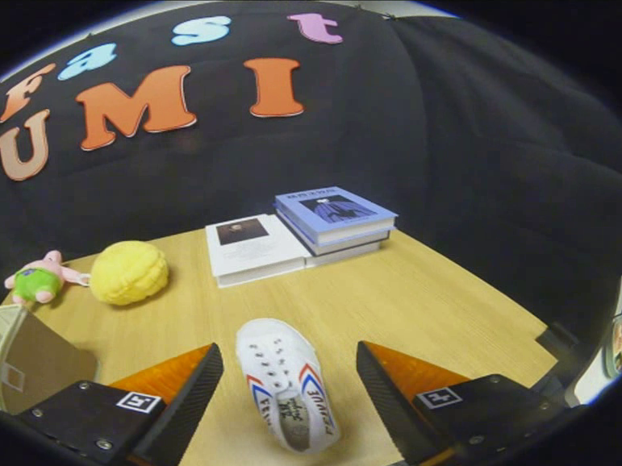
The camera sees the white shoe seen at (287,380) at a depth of 221 mm.
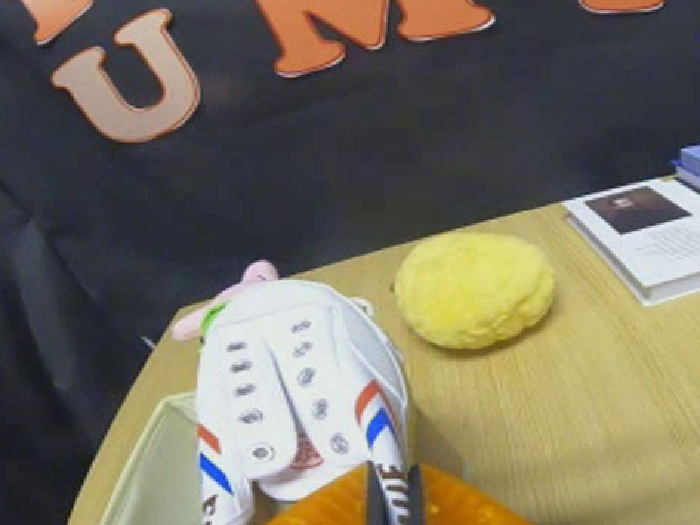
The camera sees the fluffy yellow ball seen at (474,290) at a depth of 436 mm.
